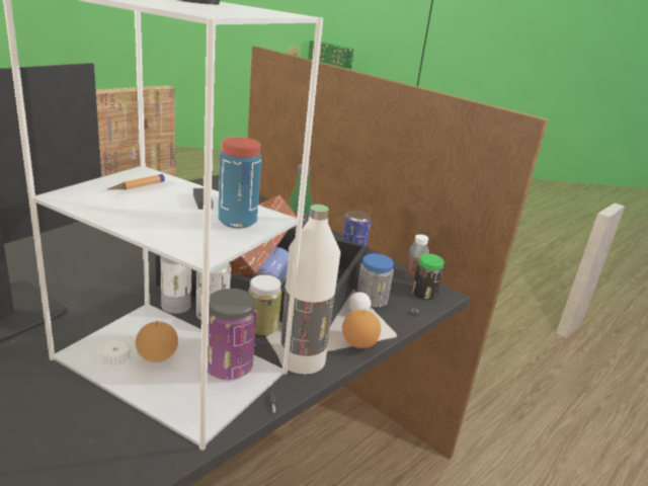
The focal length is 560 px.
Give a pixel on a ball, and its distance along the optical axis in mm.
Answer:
(358, 302), 1198 mm

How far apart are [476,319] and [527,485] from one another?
1.835ft

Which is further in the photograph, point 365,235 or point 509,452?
point 509,452

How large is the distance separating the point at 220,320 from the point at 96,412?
239 mm

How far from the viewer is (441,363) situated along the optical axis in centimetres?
163.3

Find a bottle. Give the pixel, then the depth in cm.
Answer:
(311, 295), 95.2 cm

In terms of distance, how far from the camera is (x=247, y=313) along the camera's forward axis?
0.936 m

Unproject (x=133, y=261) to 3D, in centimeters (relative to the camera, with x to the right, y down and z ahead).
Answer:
(-45.4, 4.5, 133.0)

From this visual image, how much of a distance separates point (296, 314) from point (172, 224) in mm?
275

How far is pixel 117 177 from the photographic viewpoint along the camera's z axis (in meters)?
0.970

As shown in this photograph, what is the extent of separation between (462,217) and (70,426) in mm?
1026

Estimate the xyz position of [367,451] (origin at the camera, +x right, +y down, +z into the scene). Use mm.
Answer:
(131, 633, 1703)

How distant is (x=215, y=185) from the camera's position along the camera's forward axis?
1.836m

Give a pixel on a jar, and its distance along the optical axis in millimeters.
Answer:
[427, 276], 1288 millimeters

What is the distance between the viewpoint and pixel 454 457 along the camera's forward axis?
5.640ft

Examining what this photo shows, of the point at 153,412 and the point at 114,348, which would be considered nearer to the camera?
the point at 153,412

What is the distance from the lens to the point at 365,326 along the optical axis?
107.6 centimetres

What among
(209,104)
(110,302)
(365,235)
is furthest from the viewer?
(365,235)

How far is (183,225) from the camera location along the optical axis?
828 mm

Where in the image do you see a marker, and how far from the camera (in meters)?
(139, 182), 0.932 meters

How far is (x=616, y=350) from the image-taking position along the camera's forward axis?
7.715 ft
